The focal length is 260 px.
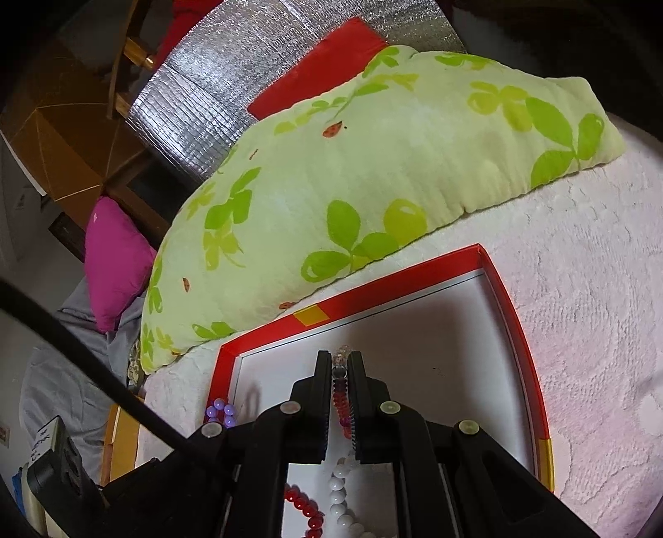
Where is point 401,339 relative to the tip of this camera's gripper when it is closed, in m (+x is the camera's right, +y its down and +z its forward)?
(0.043, -0.004, 0.036)

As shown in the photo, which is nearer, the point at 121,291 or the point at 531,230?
the point at 531,230

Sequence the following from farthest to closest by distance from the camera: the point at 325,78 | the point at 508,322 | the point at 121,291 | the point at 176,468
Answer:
1. the point at 121,291
2. the point at 325,78
3. the point at 508,322
4. the point at 176,468

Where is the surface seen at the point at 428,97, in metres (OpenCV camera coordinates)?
(0.075, -0.158, 0.153)

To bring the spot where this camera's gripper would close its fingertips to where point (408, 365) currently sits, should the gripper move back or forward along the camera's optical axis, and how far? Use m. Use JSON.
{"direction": "forward", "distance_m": 0.023}

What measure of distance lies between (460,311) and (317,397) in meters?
0.108

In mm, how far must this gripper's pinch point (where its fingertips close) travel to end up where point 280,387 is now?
102

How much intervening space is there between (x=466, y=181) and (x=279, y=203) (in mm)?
159

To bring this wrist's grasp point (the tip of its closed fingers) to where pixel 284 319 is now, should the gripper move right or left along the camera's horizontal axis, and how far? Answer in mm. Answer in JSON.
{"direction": "left", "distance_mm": 45}

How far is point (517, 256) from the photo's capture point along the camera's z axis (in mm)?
149

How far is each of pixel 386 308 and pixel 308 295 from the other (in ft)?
0.304

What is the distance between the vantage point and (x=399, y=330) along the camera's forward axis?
17.0cm

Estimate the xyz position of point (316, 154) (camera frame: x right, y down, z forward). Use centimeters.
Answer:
(-1.6, -11.4, 18.9)

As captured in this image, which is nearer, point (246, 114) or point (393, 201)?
point (393, 201)

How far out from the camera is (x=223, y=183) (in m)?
0.322

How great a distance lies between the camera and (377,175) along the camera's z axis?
6.93 inches

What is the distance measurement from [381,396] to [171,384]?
0.448 metres

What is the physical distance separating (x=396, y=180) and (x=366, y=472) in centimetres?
20.0

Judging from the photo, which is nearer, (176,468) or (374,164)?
(176,468)

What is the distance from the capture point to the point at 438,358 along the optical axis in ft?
0.468

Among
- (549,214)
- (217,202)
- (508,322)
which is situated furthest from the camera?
(217,202)

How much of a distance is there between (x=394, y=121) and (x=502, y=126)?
8.6cm

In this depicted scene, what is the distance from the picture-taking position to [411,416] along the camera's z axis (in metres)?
0.073

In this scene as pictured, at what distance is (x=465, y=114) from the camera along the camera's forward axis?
0.139 metres

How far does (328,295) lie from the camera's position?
9.38 inches

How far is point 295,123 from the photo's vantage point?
34.3cm

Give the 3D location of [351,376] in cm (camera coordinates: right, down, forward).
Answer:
(0.7, 3.6, 10.3)
